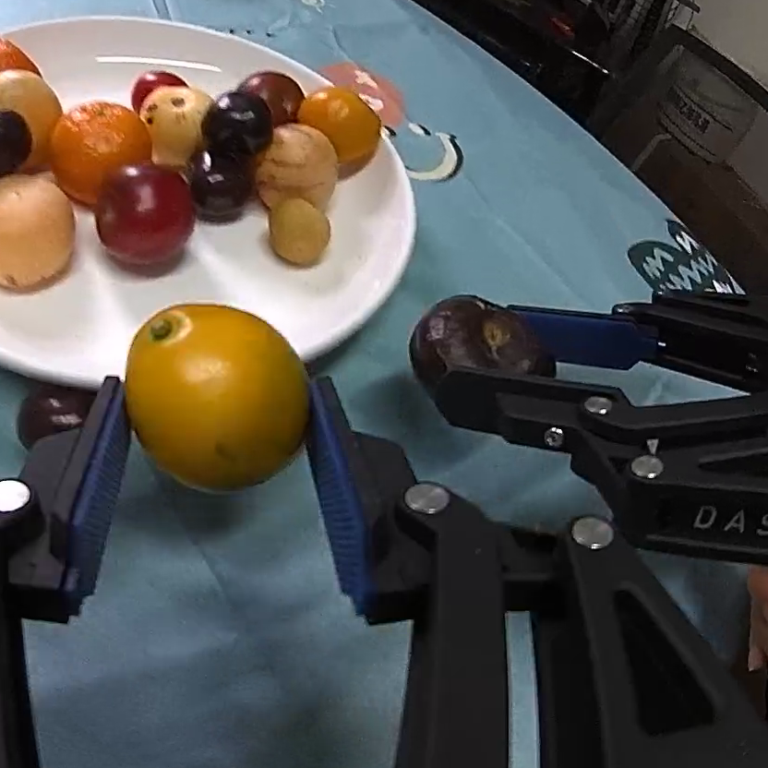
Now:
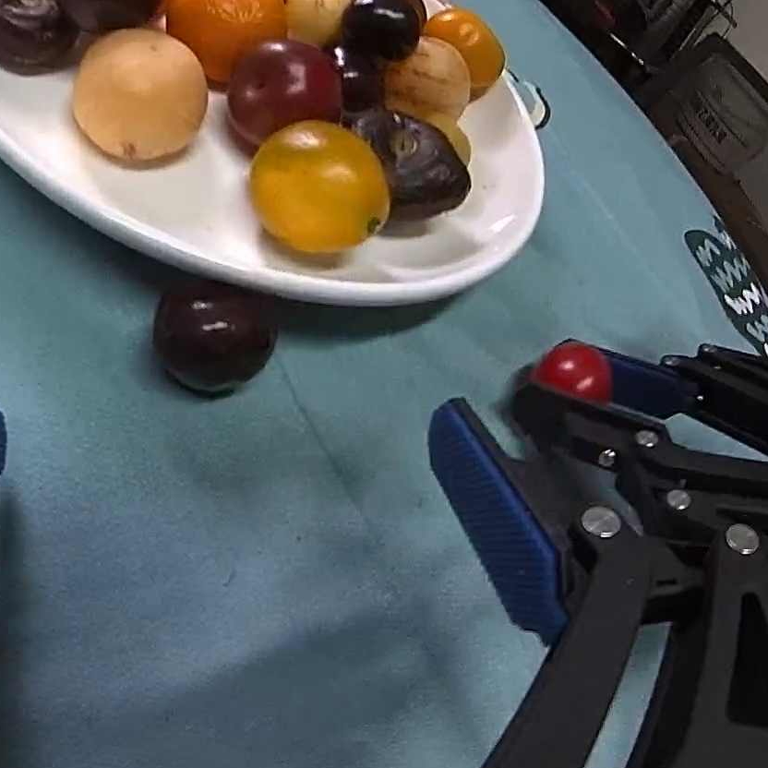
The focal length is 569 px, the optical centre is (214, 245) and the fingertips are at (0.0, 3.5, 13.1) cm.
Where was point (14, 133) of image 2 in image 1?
out of view
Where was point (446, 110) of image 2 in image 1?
[307, 191]
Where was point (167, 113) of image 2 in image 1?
[33, 246]
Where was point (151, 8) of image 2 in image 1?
[24, 156]
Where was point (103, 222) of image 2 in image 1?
out of view
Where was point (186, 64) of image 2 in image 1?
[48, 201]
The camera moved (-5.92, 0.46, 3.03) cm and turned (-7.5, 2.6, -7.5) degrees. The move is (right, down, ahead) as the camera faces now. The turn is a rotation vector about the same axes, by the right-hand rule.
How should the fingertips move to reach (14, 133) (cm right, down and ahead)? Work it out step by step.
Match in image 1: out of view, so can't triangulate
Depth ≈ 16.3 cm
Right of the camera ≈ -6.1 cm
Down from the camera ≈ -3.4 cm
From the fingertips = (right, down, depth) − fingertips = (-6.1, -3.4, 16.3) − (0.0, 3.5, 13.1) = (-6.1, -6.9, 3.2) cm
Between the fingers? no
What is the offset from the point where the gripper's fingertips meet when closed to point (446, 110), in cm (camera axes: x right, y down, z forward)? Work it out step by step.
Match in image 1: (307, 191)
Lens distortion: too large to triangulate
Depth ≈ 21.4 cm
Right of the camera ≈ 9.5 cm
Down from the camera ≈ -5.5 cm
From the fingertips = (right, down, depth) − fingertips = (9.5, -5.5, 21.4) − (0.0, 3.5, 13.1) = (9.5, -9.0, 8.3) cm
Between the fingers? no
